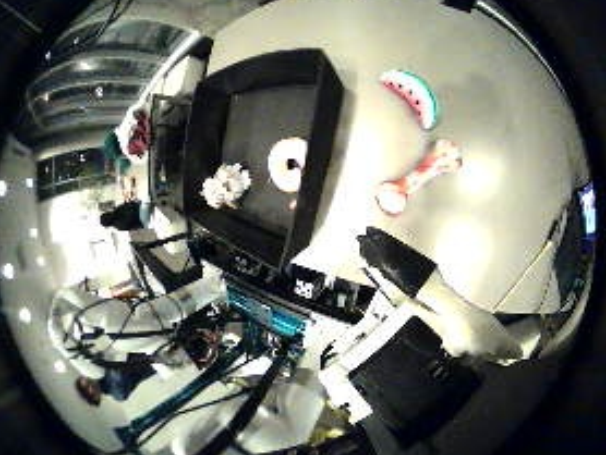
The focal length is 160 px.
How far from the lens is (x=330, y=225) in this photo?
390 millimetres

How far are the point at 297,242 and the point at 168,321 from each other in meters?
0.490

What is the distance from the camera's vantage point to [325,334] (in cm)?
37.4

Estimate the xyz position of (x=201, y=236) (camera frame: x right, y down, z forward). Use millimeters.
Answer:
(-933, 84, 1351)

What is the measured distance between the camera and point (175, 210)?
6.710ft

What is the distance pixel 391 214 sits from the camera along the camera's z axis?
11.80 inches

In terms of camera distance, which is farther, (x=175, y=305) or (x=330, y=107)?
(x=175, y=305)

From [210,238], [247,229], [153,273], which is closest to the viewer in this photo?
[247,229]

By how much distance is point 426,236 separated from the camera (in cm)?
29.5

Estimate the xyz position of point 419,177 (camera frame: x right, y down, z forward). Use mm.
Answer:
(210, -89, 250)

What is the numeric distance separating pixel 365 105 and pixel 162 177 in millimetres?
3205

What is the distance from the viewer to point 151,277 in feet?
2.200

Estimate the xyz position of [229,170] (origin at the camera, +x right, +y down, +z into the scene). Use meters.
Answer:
(-0.201, -0.158, 0.414)

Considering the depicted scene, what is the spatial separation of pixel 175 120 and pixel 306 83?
105.32 inches

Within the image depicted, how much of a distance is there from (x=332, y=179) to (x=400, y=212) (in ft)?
0.526

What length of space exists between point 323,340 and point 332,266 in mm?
196

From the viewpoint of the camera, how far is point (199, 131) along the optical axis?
37.9 centimetres

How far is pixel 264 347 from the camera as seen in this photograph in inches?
27.37

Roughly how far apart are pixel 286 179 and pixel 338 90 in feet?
0.734

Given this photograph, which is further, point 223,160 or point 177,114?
point 177,114

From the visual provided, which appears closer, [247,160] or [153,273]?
[247,160]

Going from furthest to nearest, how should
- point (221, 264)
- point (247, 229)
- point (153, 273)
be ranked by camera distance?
point (153, 273), point (221, 264), point (247, 229)

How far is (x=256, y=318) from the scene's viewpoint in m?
0.520
